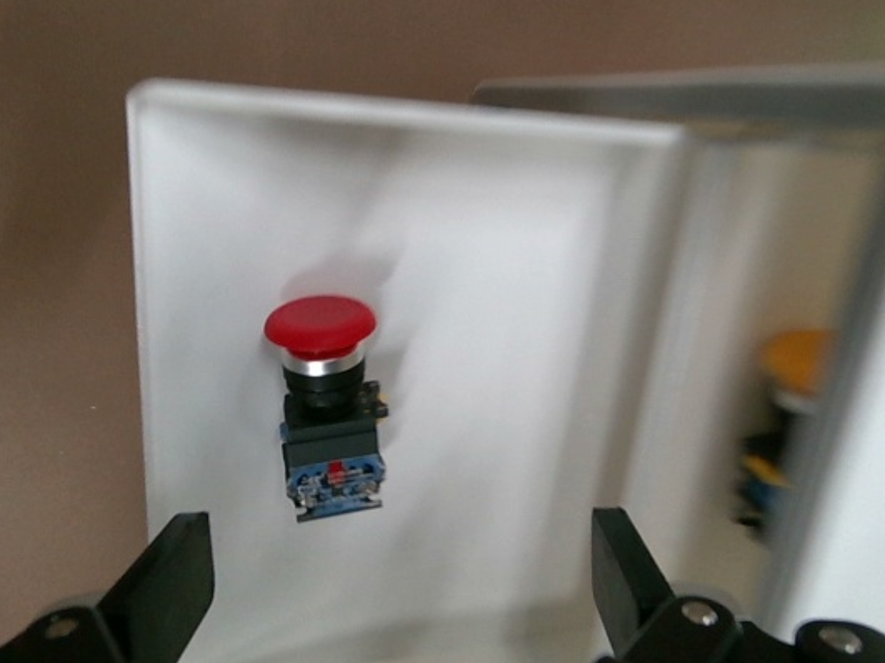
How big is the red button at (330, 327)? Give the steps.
Actual span ~ 3.6 cm
Edges: (264, 327), (374, 327)
Span in pixels = 374 - 264 = 110 px
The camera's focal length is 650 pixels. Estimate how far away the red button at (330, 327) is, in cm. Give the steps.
Depth = focal length * actual span / span in pixels = 650 * 3.6 / 110 = 21.3 cm
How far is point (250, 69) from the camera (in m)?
0.353
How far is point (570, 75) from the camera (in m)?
0.402
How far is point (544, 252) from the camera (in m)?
0.239
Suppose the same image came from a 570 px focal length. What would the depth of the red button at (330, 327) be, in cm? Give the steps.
Depth = focal length * actual span / span in pixels = 570 * 3.6 / 110 = 18.7 cm
